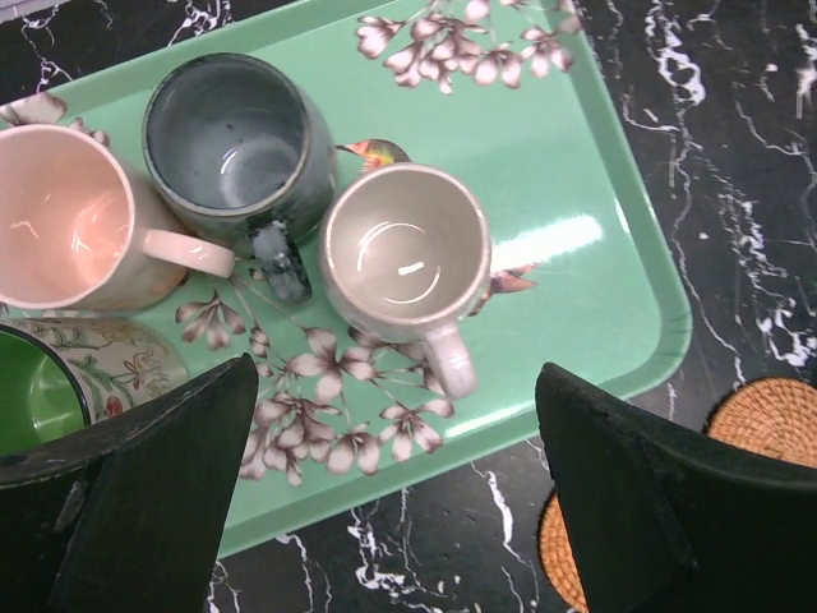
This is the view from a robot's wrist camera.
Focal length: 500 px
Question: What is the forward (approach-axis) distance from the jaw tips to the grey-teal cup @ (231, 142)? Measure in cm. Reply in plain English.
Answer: Approximately 19.7 cm.

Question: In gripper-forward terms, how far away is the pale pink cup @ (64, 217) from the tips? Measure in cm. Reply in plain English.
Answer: Estimated 14.5 cm.

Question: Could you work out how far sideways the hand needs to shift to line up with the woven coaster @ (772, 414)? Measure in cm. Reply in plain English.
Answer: It comes to 24.9 cm to the right.

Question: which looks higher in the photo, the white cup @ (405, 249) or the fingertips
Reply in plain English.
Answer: In the photo, the white cup @ (405, 249) appears higher than the fingertips.

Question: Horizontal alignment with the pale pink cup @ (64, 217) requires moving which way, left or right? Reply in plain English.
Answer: Confirmed: left.

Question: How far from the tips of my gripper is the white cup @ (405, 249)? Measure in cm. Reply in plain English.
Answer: It's 17.6 cm.

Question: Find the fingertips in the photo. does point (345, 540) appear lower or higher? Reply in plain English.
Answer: In the photo, point (345, 540) appears lower than the fingertips.

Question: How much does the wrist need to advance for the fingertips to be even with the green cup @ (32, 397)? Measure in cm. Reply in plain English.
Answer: 7.1 cm or so.

